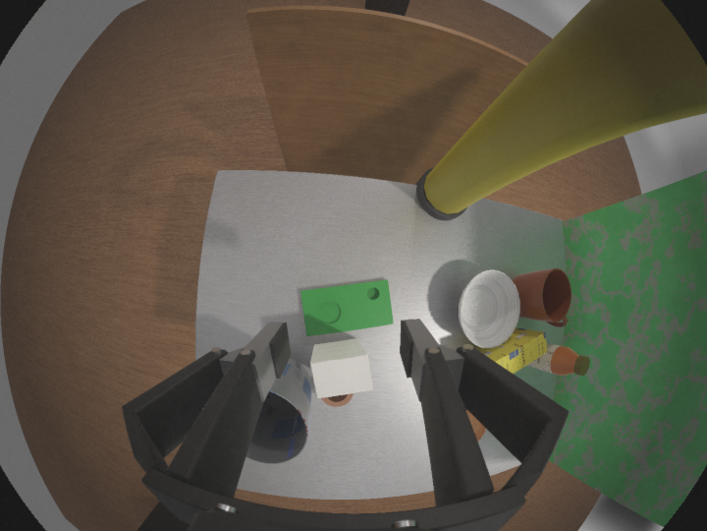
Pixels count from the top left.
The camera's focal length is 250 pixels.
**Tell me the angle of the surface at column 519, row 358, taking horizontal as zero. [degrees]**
0

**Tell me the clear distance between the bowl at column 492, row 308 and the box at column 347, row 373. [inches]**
5.6

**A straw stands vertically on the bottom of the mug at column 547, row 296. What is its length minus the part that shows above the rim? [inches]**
3.3

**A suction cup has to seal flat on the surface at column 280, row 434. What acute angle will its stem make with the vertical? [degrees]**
89

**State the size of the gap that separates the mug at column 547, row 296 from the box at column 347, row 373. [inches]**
10.6

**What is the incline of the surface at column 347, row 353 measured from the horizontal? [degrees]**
89

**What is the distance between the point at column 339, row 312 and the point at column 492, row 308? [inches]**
10.0

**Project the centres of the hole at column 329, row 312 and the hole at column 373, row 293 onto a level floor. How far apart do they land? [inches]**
2.6

